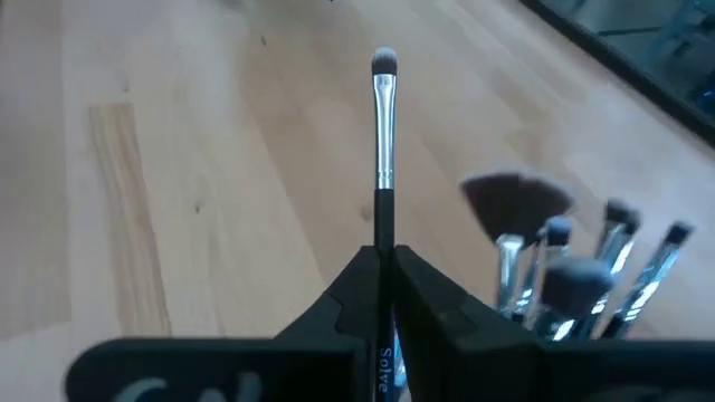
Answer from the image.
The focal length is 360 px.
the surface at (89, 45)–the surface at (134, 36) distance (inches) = 1.6
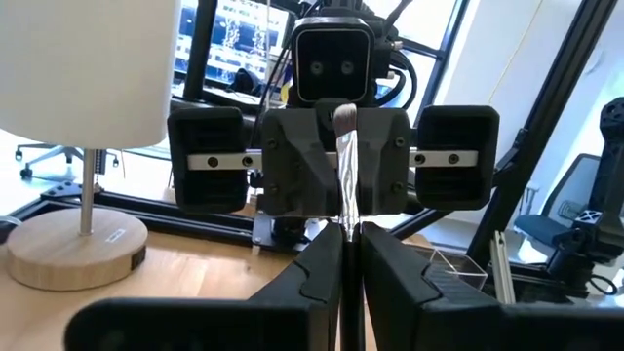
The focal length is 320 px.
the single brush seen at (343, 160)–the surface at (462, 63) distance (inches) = 124.8
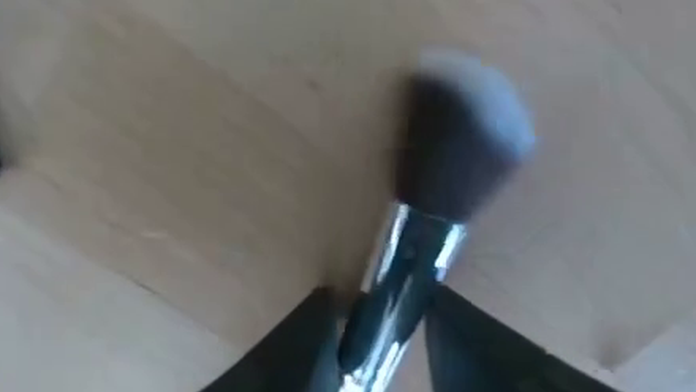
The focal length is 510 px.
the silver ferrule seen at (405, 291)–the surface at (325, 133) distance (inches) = 1.4
